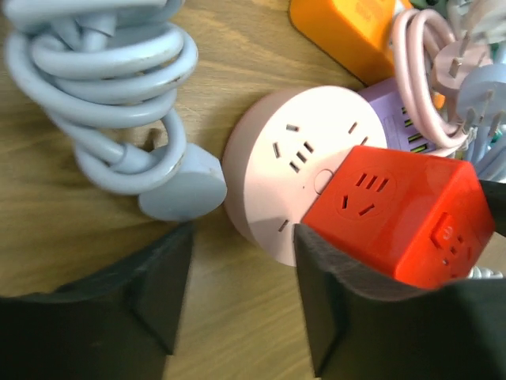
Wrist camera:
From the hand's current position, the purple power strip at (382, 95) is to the right.
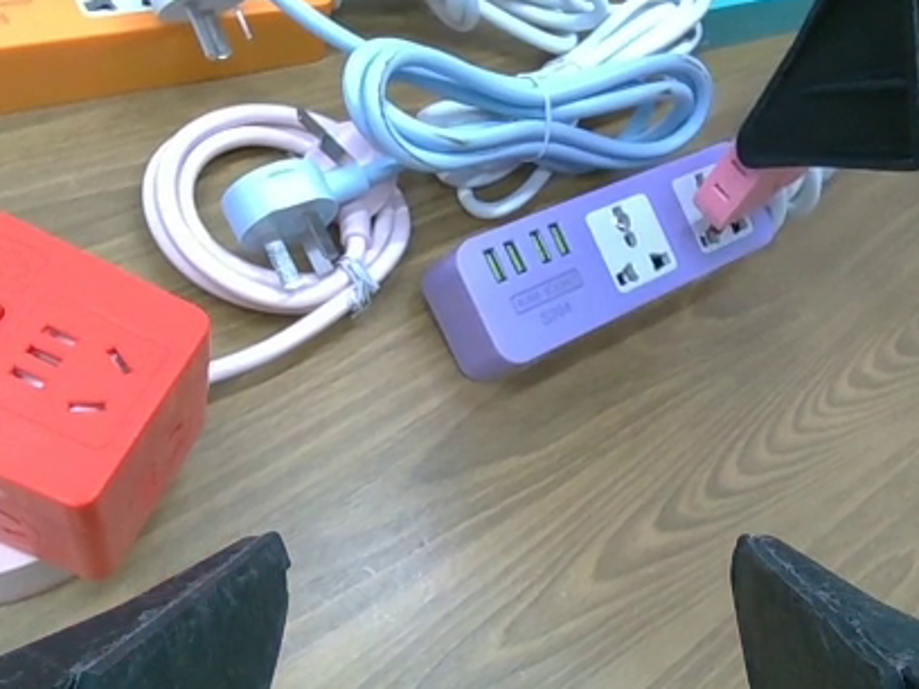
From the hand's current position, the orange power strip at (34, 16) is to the left.
